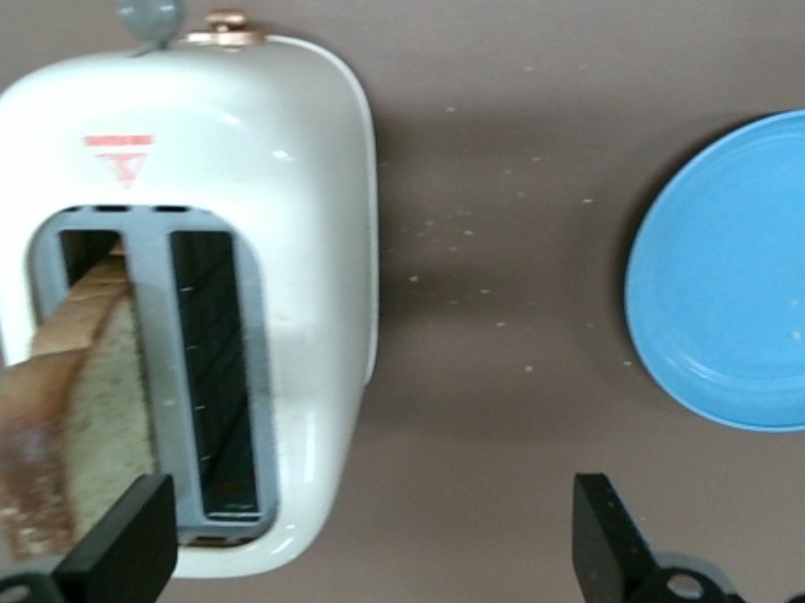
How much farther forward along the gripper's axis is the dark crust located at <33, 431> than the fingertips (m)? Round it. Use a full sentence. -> The fingertips would draw level with the dark crust located at <33, 431> after a forward move of 0.04 m.
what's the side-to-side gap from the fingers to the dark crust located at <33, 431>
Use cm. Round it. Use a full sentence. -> The side-to-side move that centers the gripper on the dark crust located at <33, 431> is 11 cm to the left.
